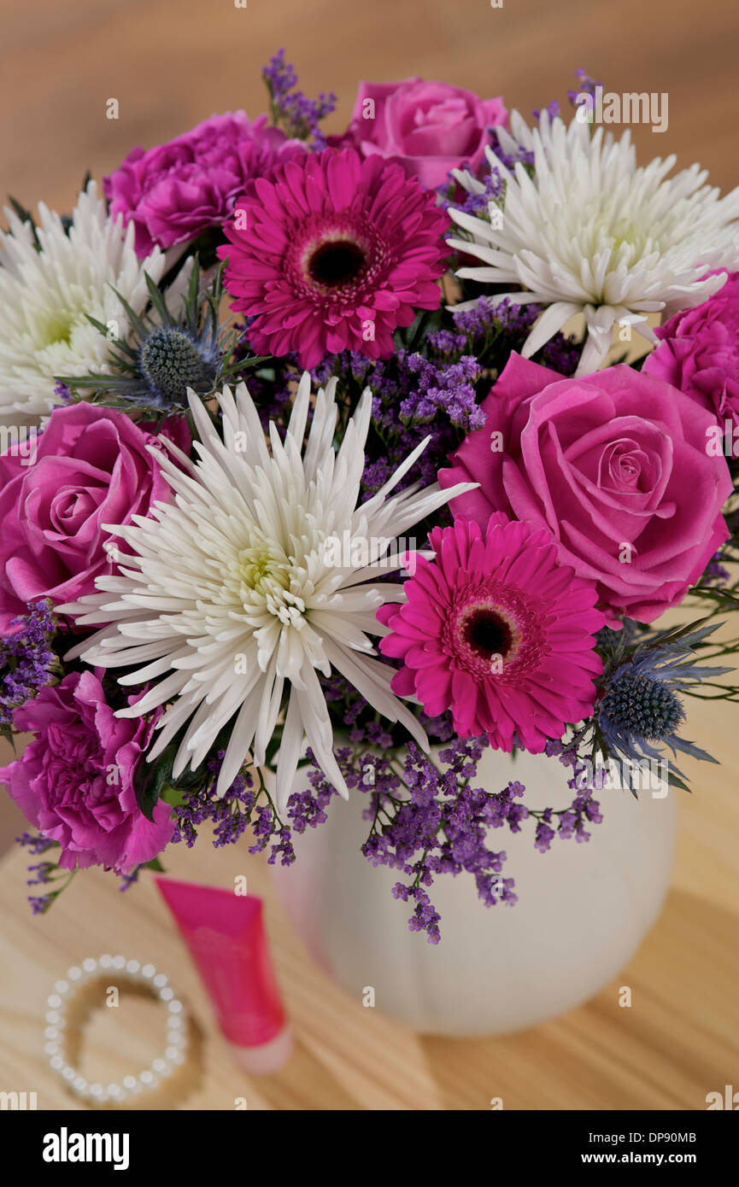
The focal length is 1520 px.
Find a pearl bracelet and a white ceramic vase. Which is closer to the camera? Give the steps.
Pearl bracelet: at (128, 1081), depth ≈ 67.5 cm
White ceramic vase: at (481, 939), depth ≈ 58.5 cm
Depths: 58.5 < 67.5
Answer: white ceramic vase
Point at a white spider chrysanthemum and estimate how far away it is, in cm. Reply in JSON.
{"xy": [259, 587], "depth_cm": 49.7}
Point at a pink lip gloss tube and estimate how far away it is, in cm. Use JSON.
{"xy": [234, 970], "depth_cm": 63.8}
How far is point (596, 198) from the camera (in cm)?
53.2
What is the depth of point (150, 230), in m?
0.562
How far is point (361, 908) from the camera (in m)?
0.589
